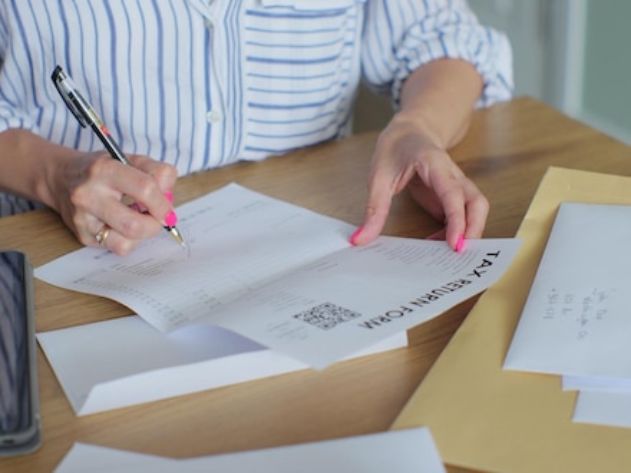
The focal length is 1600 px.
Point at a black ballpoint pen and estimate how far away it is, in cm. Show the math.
Location: (101, 132)
Opposite edges: (53, 69), (185, 247)
Apparent span = √((185 − 53)² + (247 − 69)²) = 222 px
Real span ≈ 14.3 cm
Distance from the camera = focal length × real span ÷ apparent span = 1600 × 14.3 ÷ 222 = 103.1 cm
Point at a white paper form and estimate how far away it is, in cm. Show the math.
Location: (301, 271)
Opposite edges: (35, 271), (495, 280)
Apparent span = √((495 − 35)² + (280 − 271)²) = 460 px
Real span ≈ 27.5 cm
Distance from the camera = focal length × real span ÷ apparent span = 1600 × 27.5 ÷ 460 = 95.7 cm
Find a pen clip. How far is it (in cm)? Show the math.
Location: (69, 95)
Opposite edges: (55, 68), (86, 125)
Apparent span = √((86 − 55)² + (125 − 68)²) = 65 px
Real span ≈ 4.2 cm
Distance from the camera = focal length × real span ÷ apparent span = 1600 × 4.2 ÷ 65 = 103.4 cm
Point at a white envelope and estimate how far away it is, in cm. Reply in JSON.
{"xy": [613, 293], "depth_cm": 91.0}
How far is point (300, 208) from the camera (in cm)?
106.5
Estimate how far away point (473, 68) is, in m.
1.240
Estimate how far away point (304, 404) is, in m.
0.860
